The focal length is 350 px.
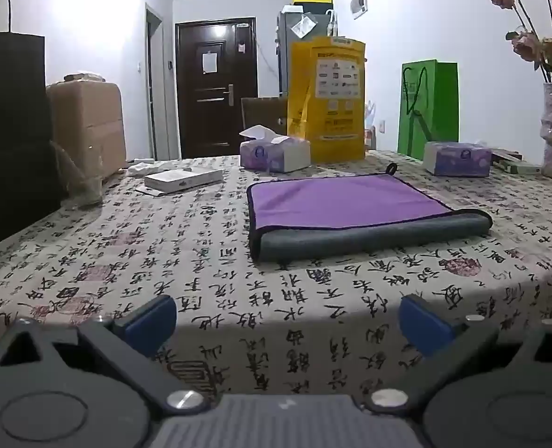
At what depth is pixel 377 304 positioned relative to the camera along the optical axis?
26.6 cm

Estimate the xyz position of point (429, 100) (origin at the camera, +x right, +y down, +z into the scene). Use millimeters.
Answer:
(392, -315, 794)

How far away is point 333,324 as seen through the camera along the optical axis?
25.9cm

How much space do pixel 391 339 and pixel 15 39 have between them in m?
0.65

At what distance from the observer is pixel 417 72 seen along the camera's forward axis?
2.688ft

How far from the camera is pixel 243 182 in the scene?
670 millimetres

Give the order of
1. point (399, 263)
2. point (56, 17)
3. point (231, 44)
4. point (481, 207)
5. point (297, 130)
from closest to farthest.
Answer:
point (399, 263)
point (481, 207)
point (297, 130)
point (56, 17)
point (231, 44)

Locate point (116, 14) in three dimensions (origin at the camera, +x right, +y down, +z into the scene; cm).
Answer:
(-143.7, -183.1, 245.9)

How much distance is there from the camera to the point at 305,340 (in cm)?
25.8

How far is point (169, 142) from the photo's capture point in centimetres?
448.7

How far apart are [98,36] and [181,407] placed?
130.42 inches

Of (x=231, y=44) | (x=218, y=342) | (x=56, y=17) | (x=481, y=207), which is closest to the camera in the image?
(x=218, y=342)

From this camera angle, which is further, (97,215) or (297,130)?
(297,130)

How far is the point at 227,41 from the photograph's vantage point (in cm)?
443.7

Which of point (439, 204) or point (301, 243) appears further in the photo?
point (439, 204)

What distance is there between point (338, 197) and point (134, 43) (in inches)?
130.37

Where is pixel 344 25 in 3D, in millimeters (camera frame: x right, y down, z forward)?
(608, -1795, 2754)

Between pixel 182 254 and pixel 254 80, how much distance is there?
467.6cm

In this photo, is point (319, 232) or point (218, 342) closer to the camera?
point (218, 342)

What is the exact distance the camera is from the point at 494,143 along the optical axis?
1.08 m

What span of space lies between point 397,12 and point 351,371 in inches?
81.11

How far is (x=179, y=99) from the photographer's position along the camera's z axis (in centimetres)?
465.2

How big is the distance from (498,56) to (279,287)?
120.4cm
